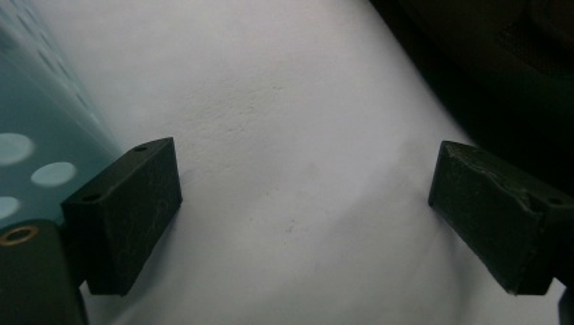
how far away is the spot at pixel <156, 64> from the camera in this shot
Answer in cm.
12 centimeters.

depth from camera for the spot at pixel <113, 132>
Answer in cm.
11 centimeters.

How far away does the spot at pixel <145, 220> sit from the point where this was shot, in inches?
3 inches.

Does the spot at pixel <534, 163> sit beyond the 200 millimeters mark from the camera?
No.

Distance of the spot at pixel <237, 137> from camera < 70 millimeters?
No.

